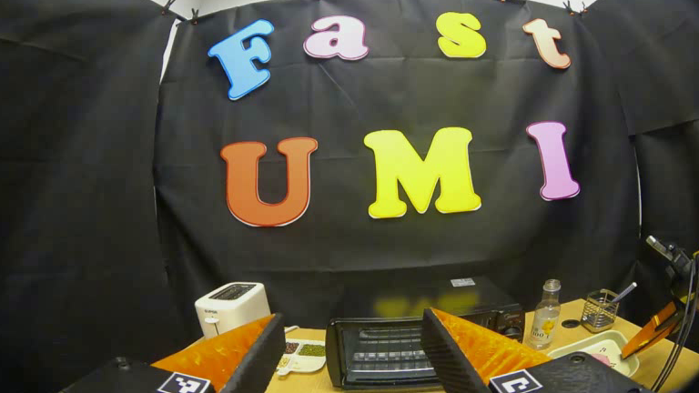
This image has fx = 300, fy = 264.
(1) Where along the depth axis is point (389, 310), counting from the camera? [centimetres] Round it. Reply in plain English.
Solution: The distance from the camera to point (389, 310) is 47 cm.
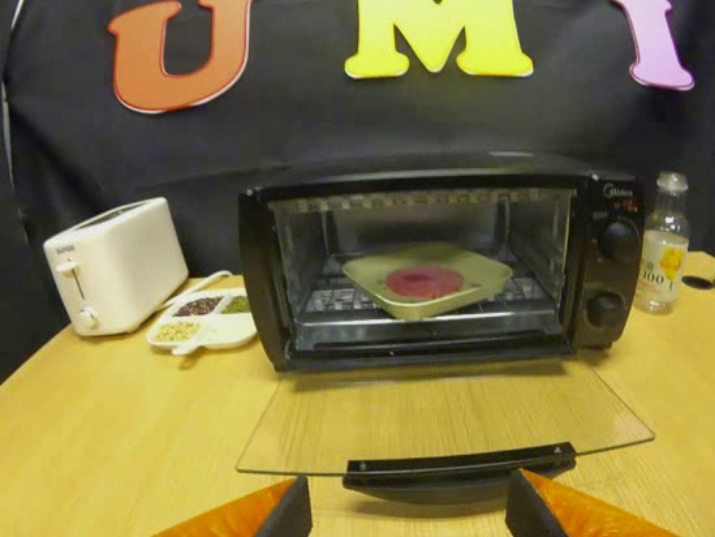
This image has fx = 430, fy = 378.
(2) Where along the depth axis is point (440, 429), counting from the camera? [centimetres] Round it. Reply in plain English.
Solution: The distance from the camera to point (440, 429) is 30 cm.
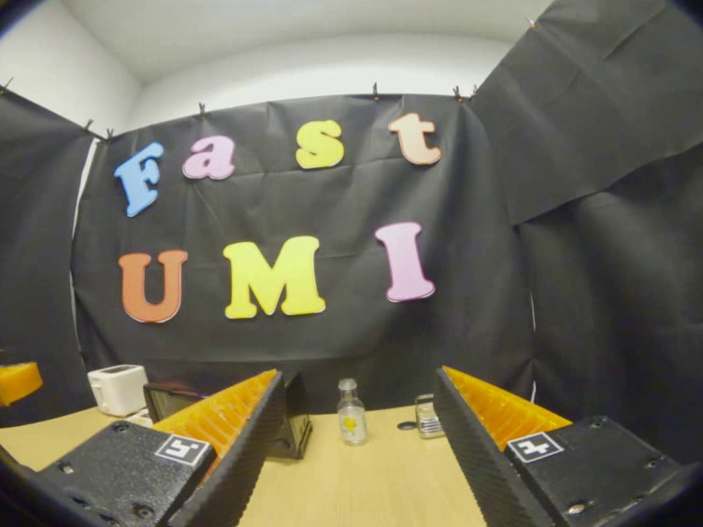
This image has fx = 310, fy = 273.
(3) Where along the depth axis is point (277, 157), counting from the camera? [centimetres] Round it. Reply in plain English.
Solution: The distance from the camera to point (277, 157) is 109 cm.
